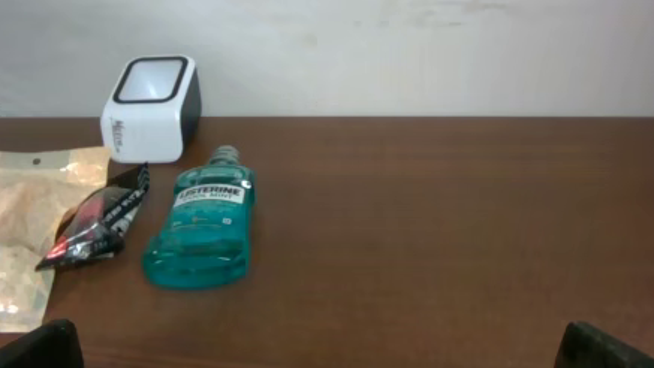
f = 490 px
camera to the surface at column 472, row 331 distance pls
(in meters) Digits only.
0.318
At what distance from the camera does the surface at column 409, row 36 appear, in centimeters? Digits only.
58.0
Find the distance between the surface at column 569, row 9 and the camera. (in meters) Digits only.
0.549
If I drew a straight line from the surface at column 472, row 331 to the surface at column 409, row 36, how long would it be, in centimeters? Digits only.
37.7
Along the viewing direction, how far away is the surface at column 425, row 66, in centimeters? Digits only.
59.8
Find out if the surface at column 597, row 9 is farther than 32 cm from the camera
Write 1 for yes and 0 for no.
1
